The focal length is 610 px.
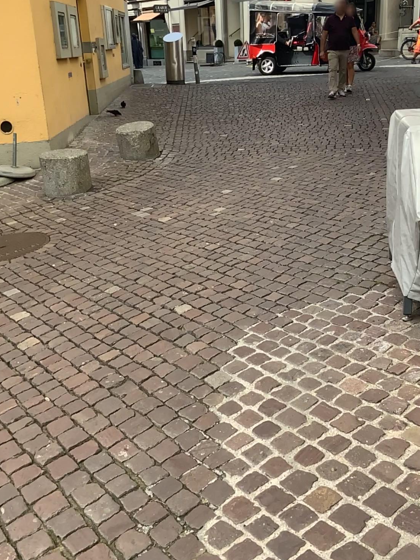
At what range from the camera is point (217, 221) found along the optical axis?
4.92 m

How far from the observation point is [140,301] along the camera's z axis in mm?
3657

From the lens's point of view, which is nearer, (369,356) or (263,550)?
(263,550)

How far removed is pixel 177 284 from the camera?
3.83 meters

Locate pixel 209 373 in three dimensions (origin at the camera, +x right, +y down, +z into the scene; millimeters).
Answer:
(-3, 428, 2804)

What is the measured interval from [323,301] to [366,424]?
1123mm

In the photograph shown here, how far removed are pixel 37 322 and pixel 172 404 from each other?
133 cm

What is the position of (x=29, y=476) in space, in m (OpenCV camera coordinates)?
(-0.67, 0.73, 2.30)

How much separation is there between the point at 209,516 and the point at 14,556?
618mm

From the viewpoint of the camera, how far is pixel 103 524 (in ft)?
6.58

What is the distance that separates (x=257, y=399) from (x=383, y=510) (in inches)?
30.9

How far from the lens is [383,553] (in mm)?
1733

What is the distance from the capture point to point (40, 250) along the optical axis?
4855mm

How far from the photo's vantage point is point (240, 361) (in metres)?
2.86

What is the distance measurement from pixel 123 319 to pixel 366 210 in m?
2.20

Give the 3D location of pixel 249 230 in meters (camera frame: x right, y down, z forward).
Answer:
(0.30, -0.38, 4.63)

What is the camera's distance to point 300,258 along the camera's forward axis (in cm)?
396

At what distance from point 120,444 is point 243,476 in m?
0.54

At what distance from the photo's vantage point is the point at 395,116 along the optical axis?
2.86 m
